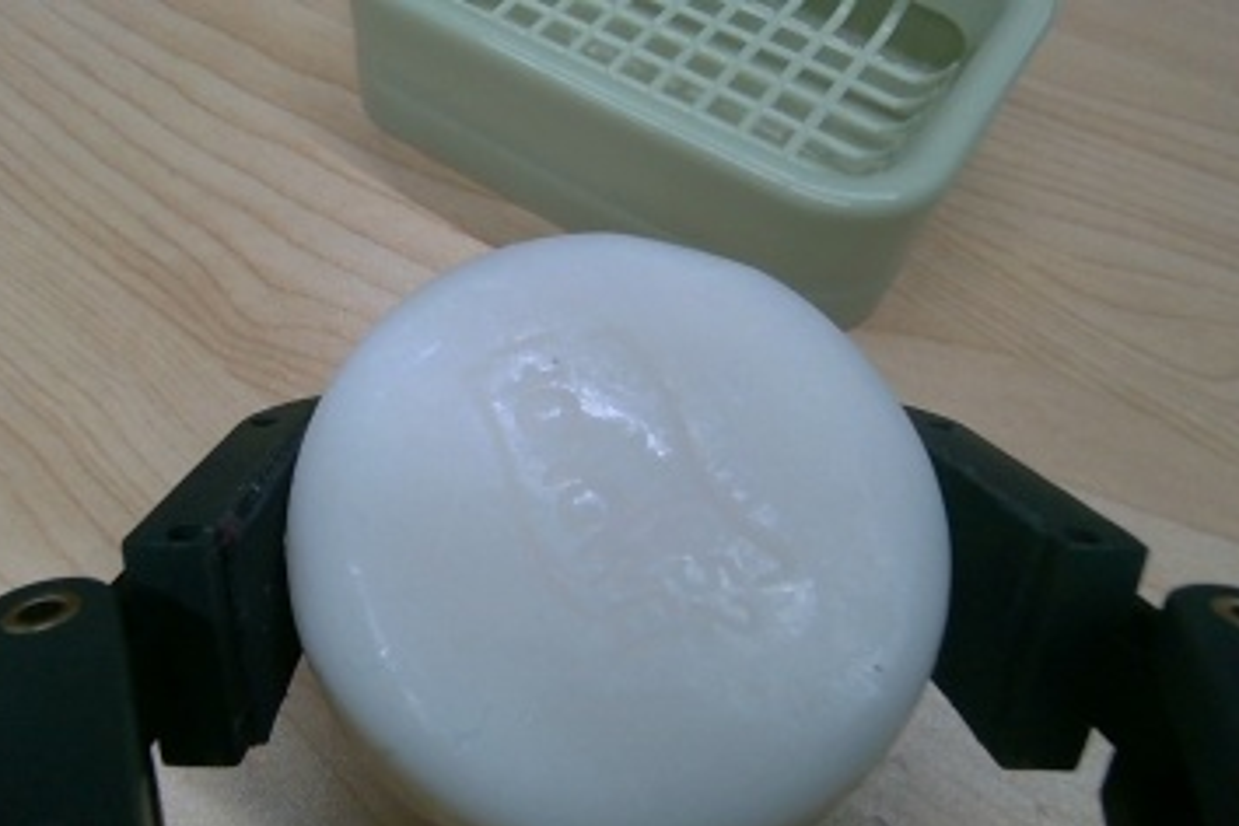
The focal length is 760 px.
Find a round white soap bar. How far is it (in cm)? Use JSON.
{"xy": [617, 558], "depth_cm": 6.6}
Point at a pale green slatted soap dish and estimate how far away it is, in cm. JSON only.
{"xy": [586, 131], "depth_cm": 12.9}
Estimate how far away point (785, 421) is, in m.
0.071
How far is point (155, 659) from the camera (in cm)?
6.7
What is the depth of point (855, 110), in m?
0.149
